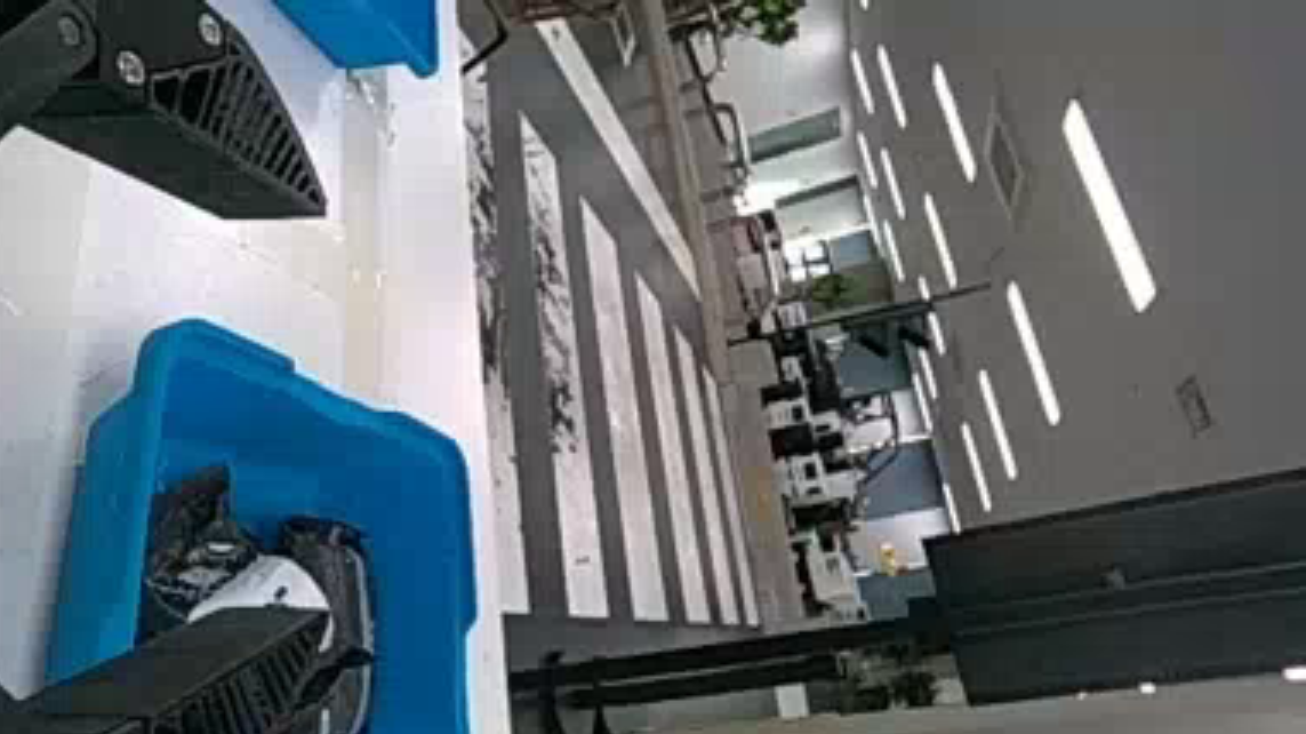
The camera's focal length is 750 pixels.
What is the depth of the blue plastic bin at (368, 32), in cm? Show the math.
Actual size ≈ 10.2 cm
Edges: (310, 37), (437, 37)
Size in the image = 437 − 310 = 127 px
Depth = focal length × actual size ÷ size in the image = 750 × 10.2 ÷ 127 = 60.2 cm
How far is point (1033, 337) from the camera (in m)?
5.982
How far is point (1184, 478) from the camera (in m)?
3.964
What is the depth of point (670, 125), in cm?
747.1
